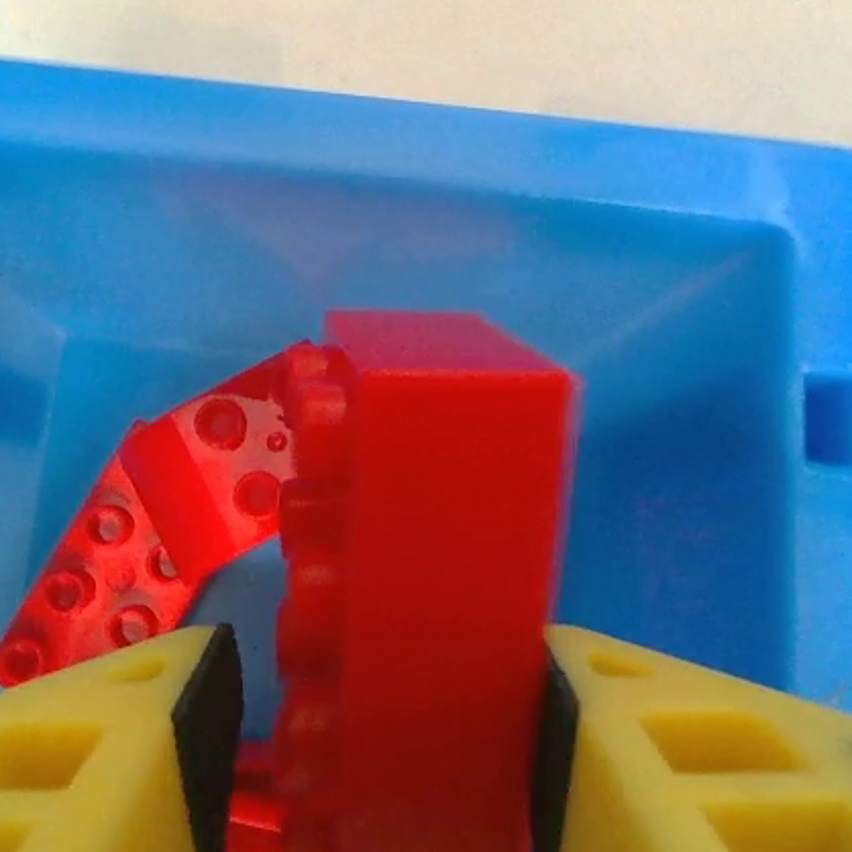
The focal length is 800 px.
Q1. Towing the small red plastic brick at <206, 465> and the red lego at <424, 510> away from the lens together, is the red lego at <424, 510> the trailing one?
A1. yes

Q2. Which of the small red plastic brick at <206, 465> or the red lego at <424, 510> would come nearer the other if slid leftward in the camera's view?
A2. the red lego

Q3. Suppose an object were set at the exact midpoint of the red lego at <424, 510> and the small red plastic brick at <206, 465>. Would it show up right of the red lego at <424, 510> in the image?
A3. no

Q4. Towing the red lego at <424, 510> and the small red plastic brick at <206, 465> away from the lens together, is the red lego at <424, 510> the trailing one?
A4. yes

